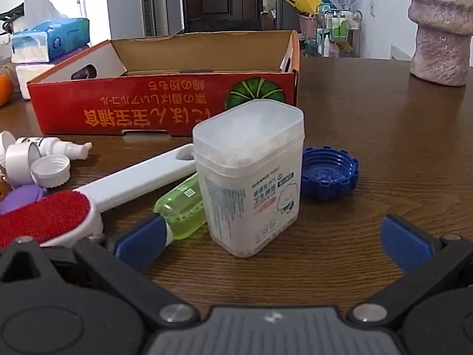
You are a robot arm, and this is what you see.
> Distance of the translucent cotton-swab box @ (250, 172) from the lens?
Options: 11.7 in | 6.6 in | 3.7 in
6.6 in
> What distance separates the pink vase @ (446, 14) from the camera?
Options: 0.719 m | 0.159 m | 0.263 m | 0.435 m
0.435 m
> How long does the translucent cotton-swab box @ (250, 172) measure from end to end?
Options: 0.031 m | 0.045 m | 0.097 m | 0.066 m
0.097 m
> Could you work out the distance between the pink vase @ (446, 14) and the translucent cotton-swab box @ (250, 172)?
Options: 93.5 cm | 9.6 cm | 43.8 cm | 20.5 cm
43.8 cm
